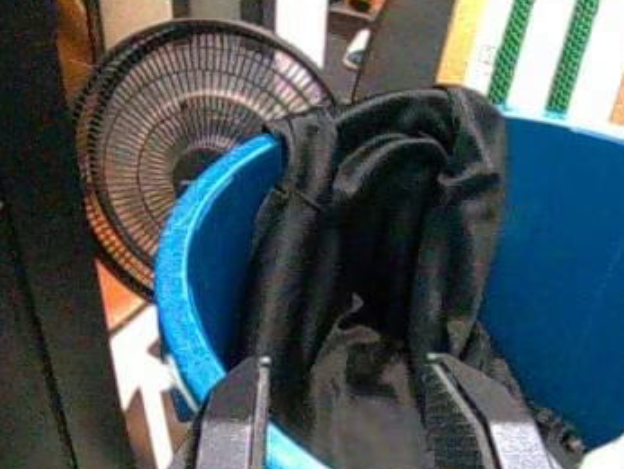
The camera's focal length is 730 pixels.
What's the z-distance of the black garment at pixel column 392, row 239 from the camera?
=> I'd estimate 17.2 inches.
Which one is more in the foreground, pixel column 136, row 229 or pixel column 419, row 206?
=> Pixel column 419, row 206 sits closer.
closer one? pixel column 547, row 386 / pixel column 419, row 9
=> That's pixel column 547, row 386.
